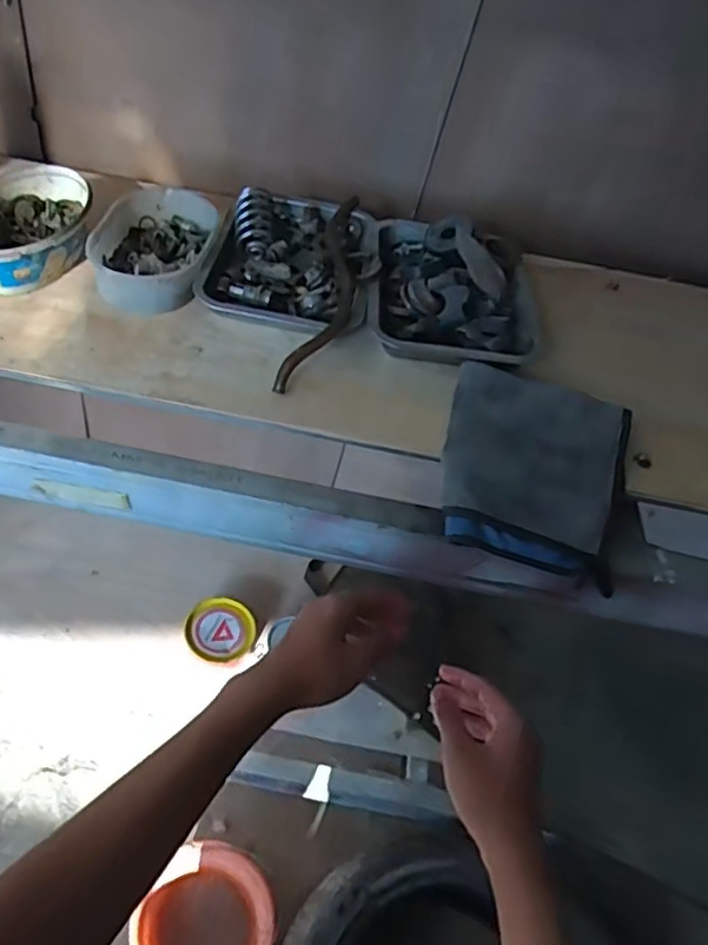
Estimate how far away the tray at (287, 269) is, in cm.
77.3
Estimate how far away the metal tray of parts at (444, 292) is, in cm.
74.7
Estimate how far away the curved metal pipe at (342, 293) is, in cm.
74.4
